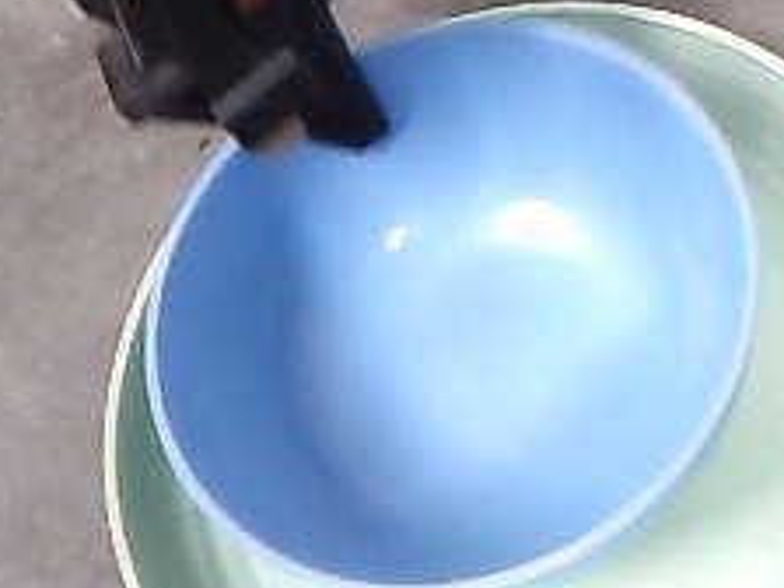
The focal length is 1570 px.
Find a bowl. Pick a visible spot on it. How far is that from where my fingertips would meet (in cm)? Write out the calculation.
Where the fingertips would meet: pixel (352, 514), depth: about 12.3 cm
Bowl: pixel (449, 316), depth: about 38.6 cm
Ahead = object depth - fingertip depth = 38.6 - 12.3 = 26.3 cm
Right of the fingertips: about 2.6 cm
Down from the fingertips: about 1.5 cm
Straight-line distance = sqrt(ahead^2 + right^2 + down^2) = sqrt(26.3^2 + 2.6^2 + 1.5^2) = 26.5 cm
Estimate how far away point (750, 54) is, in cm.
37.5
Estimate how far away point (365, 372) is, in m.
0.386
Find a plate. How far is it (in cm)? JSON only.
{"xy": [768, 579], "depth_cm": 33.8}
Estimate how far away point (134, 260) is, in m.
0.448
